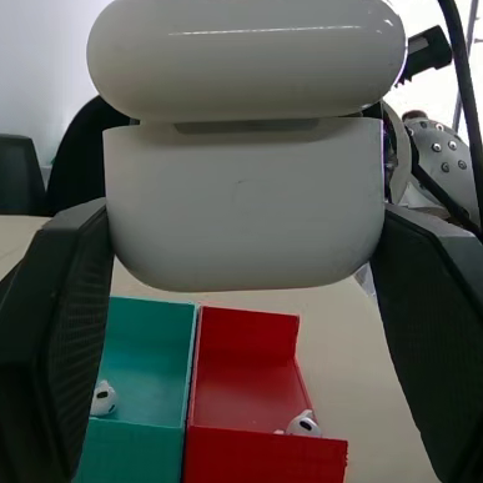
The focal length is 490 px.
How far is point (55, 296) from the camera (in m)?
0.07
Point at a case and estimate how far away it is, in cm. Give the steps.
Pixel: (243, 139)
Endpoints: (108, 210), (384, 201)
Size in the image = √((384 - 108)² + (210 - 201)²) = 276 px
Physical size ≈ 4.9 cm
Depth = focal length · physical size / size in the image = 490 · 4.9 / 276 = 8.7 cm
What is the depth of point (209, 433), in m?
0.25
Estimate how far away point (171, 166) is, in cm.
8.6
